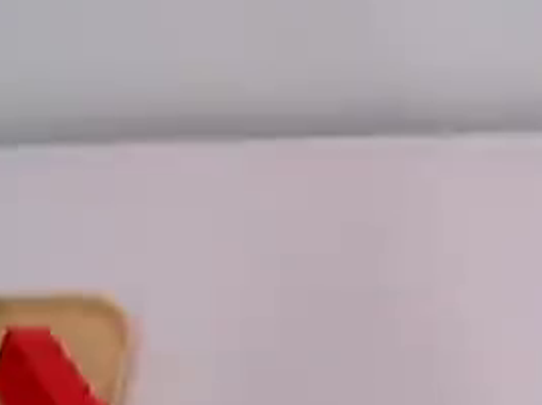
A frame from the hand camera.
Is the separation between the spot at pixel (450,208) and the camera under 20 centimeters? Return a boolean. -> false
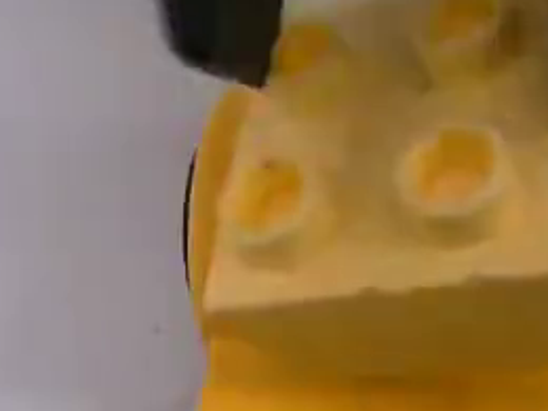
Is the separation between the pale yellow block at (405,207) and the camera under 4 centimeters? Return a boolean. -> false
